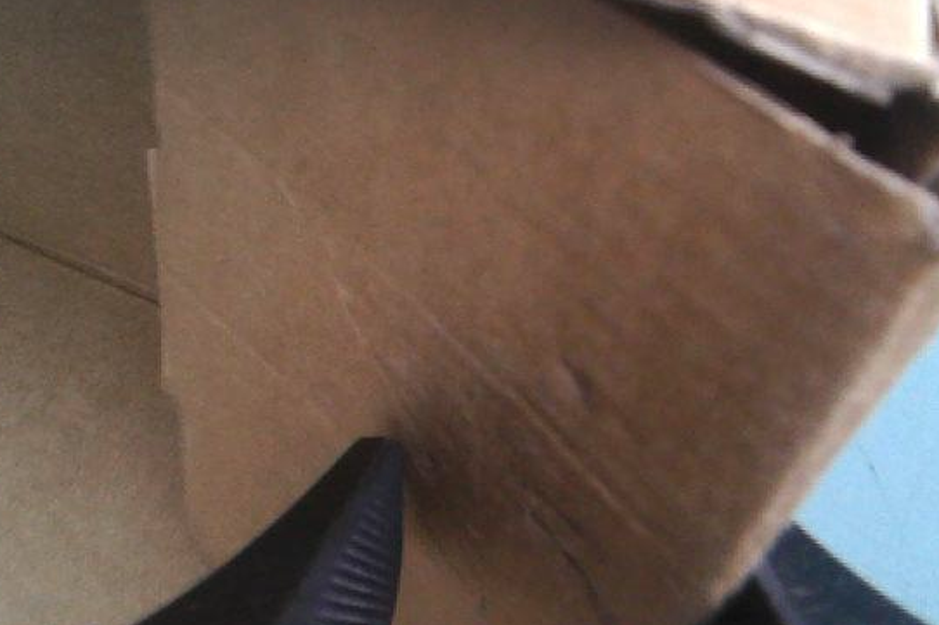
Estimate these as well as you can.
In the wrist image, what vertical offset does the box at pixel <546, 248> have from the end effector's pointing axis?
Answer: 4.4 cm up
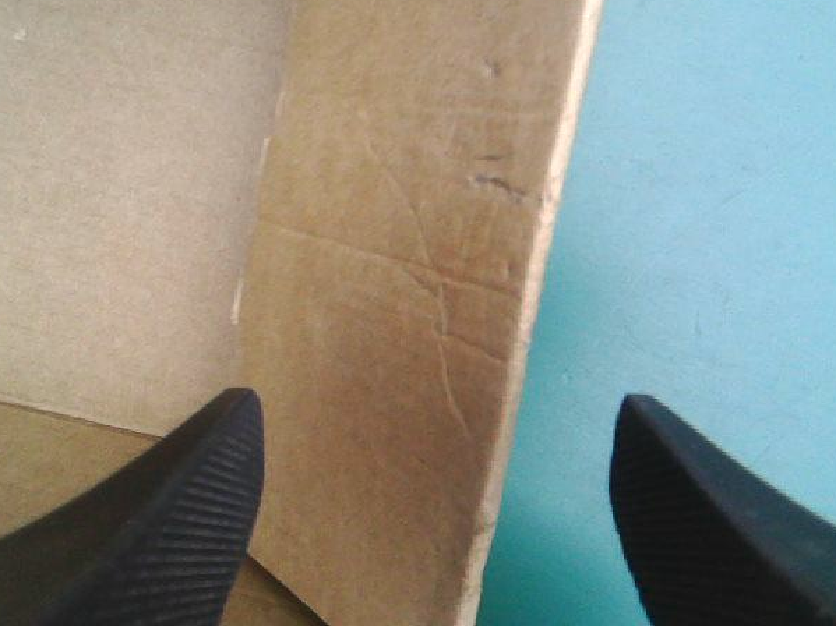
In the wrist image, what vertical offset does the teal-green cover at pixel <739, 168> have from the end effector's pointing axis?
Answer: 2.2 cm up
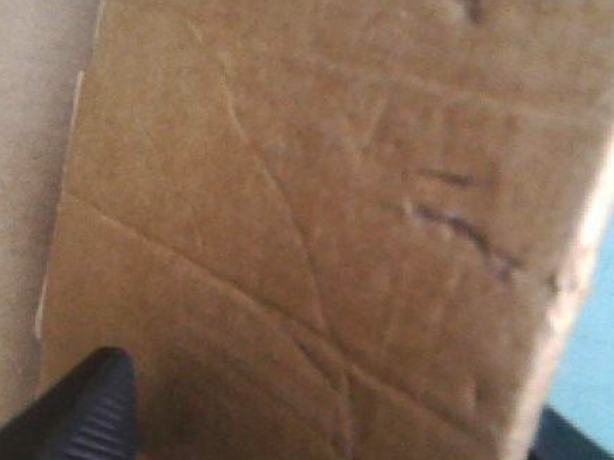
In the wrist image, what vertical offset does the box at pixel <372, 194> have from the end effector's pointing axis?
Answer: 4.3 cm up
